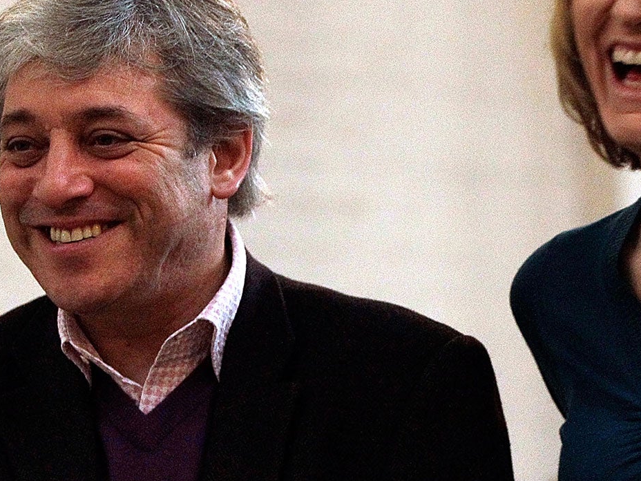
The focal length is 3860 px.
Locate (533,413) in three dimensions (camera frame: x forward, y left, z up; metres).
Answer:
(13.48, -0.74, -0.60)

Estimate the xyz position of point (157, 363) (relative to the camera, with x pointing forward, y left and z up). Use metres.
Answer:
(5.43, 0.23, -0.17)

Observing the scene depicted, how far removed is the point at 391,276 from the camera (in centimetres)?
1354

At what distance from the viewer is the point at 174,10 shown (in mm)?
5335

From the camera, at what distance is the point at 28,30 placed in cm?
523

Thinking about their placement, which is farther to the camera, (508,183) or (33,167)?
(508,183)

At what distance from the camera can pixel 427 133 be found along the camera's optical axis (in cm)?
1365

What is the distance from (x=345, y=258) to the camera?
13424 millimetres

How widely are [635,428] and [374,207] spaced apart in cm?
873

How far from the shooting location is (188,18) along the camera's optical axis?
17.6ft

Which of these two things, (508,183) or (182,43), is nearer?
(182,43)

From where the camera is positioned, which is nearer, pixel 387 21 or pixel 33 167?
pixel 33 167

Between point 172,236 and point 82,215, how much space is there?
6.2 inches

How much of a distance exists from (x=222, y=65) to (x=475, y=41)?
8313 mm

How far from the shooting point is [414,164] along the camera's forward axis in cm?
1360

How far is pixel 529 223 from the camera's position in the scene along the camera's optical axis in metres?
13.7

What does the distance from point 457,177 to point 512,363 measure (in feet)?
2.27

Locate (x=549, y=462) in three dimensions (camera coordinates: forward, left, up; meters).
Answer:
(13.46, -0.80, -0.77)

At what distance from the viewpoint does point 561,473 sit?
16.2 ft

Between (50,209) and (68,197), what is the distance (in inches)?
2.4

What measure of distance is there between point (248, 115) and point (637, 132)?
0.92 meters
